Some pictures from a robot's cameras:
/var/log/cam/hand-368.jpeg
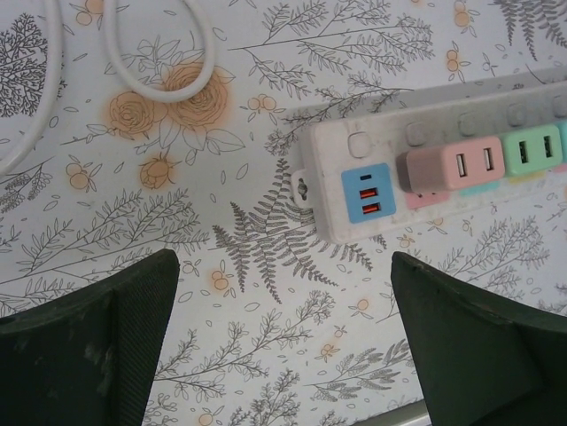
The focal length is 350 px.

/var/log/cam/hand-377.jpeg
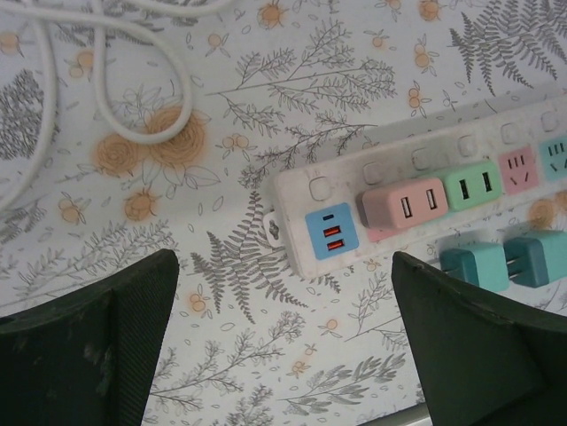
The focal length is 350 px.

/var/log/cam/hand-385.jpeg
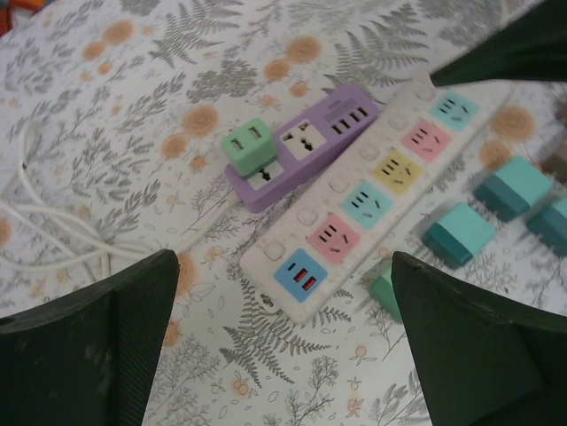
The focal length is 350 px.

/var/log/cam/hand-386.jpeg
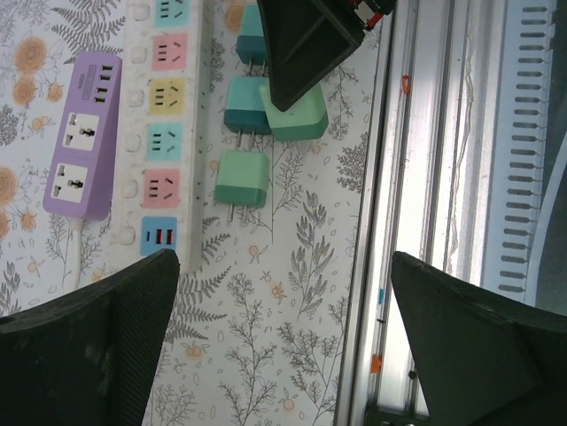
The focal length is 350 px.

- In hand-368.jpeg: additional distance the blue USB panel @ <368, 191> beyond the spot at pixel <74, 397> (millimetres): 148
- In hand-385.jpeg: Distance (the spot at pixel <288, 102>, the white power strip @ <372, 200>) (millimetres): 156
